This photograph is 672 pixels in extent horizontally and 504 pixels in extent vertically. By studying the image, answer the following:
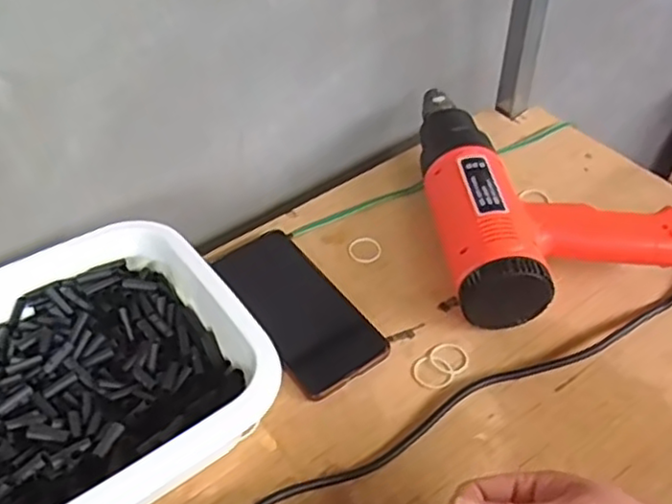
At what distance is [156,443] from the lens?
0.418 metres

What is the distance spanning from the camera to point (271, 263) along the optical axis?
23.88 inches

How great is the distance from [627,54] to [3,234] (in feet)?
2.969

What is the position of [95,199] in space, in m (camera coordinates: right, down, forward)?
(-0.209, -0.045, 0.587)

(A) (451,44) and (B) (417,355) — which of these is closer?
(B) (417,355)

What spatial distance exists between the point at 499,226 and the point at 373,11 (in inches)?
10.80

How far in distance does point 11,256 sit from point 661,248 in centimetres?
52.6

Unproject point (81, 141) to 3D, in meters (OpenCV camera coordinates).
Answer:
(-0.207, -0.090, 0.550)

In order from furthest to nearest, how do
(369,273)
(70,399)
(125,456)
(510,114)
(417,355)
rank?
1. (510,114)
2. (369,273)
3. (417,355)
4. (70,399)
5. (125,456)

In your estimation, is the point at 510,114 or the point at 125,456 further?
the point at 510,114

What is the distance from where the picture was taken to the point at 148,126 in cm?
58.3

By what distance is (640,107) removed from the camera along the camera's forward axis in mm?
1101

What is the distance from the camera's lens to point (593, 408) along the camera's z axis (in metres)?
0.494

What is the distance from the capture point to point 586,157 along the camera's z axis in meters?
0.700

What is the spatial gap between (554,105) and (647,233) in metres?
0.541

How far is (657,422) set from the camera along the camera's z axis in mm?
485

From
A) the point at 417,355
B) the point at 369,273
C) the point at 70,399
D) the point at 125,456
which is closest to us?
the point at 125,456

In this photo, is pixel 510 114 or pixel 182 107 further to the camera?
pixel 510 114

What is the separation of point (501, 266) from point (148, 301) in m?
0.263

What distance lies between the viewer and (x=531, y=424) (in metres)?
0.484

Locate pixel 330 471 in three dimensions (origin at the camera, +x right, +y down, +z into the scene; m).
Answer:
(-0.004, 0.151, 0.466)

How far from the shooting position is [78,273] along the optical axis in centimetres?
52.5

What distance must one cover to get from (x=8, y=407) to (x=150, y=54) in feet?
0.947
